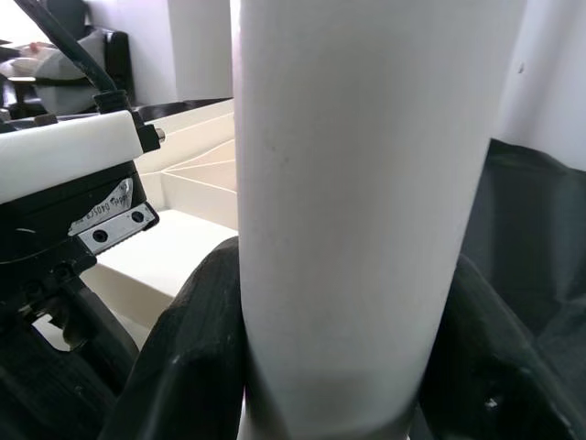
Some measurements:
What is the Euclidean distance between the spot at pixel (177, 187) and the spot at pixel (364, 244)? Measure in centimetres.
30.8cm

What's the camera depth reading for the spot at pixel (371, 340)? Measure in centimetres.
5.5cm

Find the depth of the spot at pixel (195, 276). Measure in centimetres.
6.8cm

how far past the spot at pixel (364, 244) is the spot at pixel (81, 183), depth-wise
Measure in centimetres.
6.0cm

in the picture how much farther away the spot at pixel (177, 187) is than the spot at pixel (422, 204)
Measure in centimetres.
28.3cm

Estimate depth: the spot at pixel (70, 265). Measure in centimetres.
12.4cm

